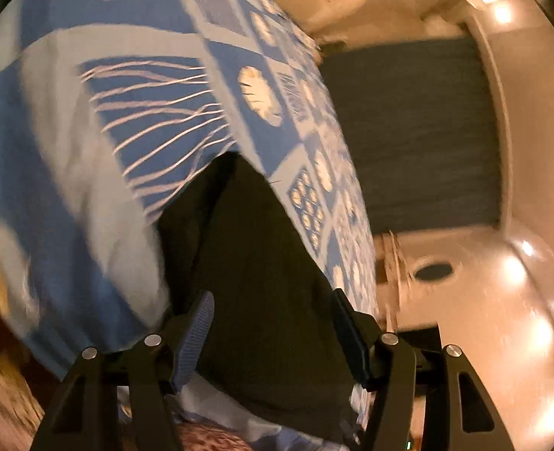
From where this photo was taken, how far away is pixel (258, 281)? about 20.8 cm
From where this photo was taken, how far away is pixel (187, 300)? about 14.7 cm
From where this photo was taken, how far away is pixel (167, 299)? about 13.9 cm
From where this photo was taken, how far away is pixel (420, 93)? about 224.4 cm
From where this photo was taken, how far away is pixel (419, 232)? about 325.7 cm
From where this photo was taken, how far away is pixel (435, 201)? about 292.5 cm
